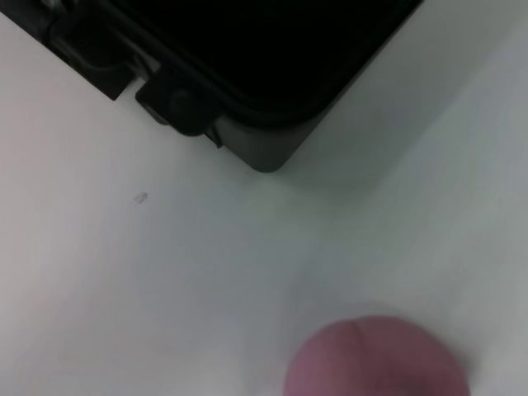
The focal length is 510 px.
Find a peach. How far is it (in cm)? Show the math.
Location: (375, 363)
Endpoints: (294, 356), (454, 356)
Size in pixels = 454 - 294 = 160 px
Actual size ~ 6.7 cm
Distance from the camera = focal length * actual size / size in pixels = 510 * 6.7 / 160 = 21.4 cm
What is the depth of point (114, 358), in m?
0.213
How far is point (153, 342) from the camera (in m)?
0.213
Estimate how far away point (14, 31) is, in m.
0.226
